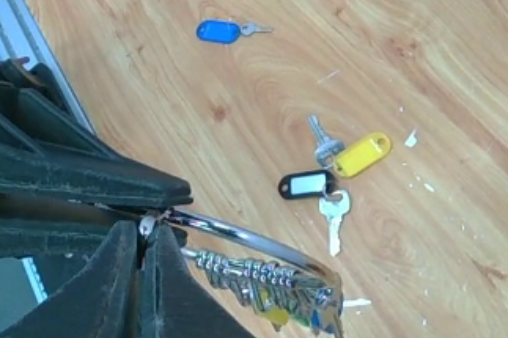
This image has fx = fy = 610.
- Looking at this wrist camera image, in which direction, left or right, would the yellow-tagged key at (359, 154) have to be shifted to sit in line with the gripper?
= left
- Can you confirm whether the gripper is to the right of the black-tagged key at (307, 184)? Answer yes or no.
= no
